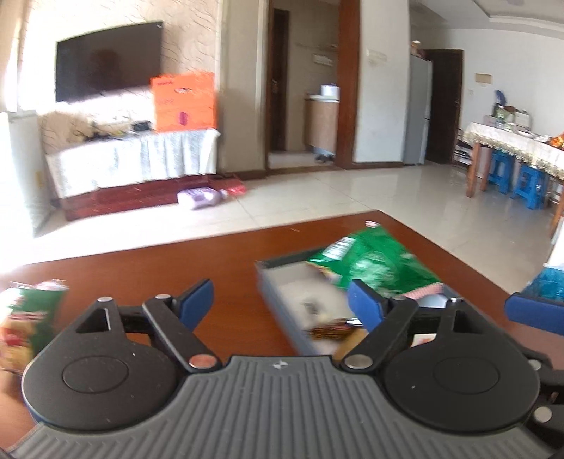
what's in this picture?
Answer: a dark gripper with blue parts over a brown wooden table that has a grey container of packets on it, with a living space behind.
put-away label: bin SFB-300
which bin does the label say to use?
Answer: SFB-300
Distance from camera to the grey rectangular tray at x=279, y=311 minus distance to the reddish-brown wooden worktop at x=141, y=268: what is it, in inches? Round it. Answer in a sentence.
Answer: That's about -3 inches.
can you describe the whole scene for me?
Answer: a black and blue gripper is in front of a reddish-brown table with a grey container holding a shiny green packet and other items, and another green packet sits off to the left. behind it is a room with pale floor tiles, a wall-mounted tv and an orange box on a cloth-covered stand. on the right there's a table with a patterned cloth and blue stools.
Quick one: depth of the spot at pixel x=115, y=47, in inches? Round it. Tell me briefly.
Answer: Maybe 53 inches.
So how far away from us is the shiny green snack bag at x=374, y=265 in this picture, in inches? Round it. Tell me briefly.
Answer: Looks like 10 inches.
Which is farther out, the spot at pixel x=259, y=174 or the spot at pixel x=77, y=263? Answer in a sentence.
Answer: It's the spot at pixel x=259, y=174.
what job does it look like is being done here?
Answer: probably sorting or picking up packets
